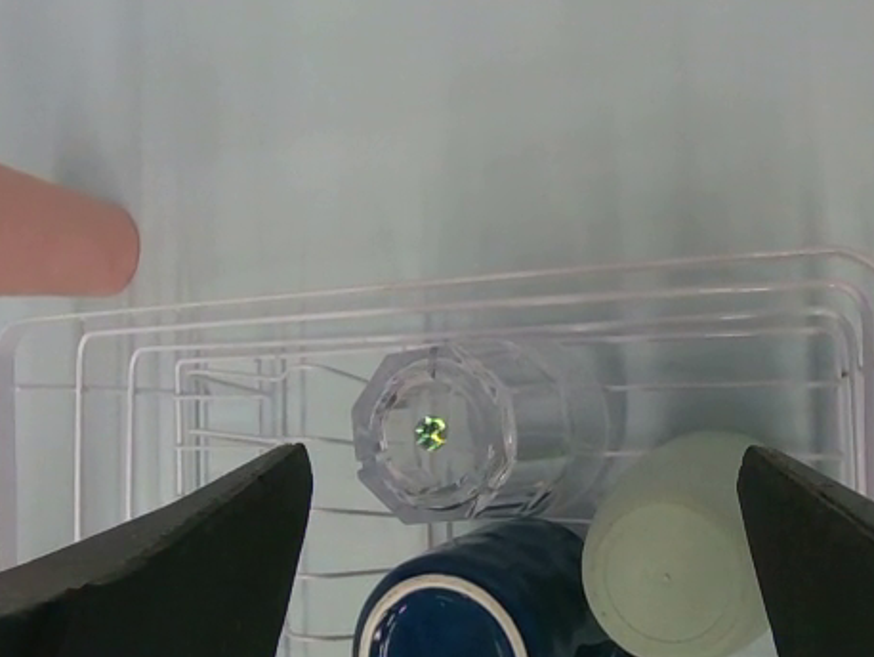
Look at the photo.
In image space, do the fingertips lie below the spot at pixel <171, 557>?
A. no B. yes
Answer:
A
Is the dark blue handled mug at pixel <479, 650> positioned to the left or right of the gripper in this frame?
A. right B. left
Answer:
B
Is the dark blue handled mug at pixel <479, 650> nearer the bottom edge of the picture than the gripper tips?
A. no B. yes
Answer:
B
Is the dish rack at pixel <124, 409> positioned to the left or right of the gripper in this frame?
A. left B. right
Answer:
A
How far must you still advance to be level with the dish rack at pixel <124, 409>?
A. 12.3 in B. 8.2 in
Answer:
B
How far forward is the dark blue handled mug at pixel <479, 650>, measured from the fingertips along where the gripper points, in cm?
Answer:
0.9 cm
